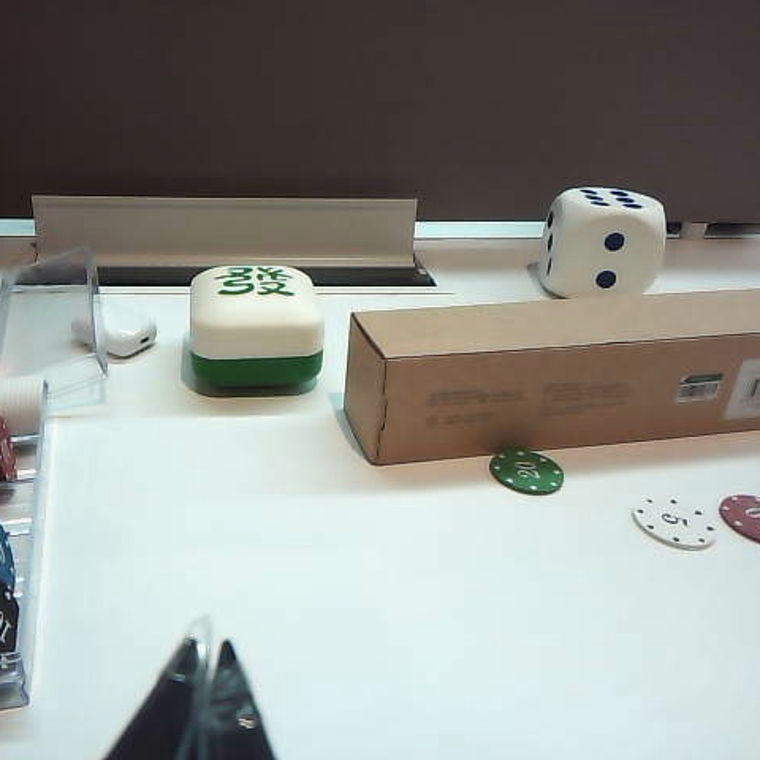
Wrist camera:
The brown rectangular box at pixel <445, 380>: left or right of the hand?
For the brown rectangular box at pixel <445, 380>, it's right.

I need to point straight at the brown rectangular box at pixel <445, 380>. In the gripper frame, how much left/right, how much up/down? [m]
Aligning the claw with the brown rectangular box at pixel <445, 380> in the gripper's own frame takes 0.098 m to the right and 0.106 m down.

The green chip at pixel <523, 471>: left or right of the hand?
For the green chip at pixel <523, 471>, it's right.

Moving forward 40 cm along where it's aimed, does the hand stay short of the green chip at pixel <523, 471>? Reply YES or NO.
NO.

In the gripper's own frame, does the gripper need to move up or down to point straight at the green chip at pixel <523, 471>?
In the tool frame, the vertical direction toward the green chip at pixel <523, 471> is down.

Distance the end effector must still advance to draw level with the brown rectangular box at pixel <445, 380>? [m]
Close to 0.272 m.

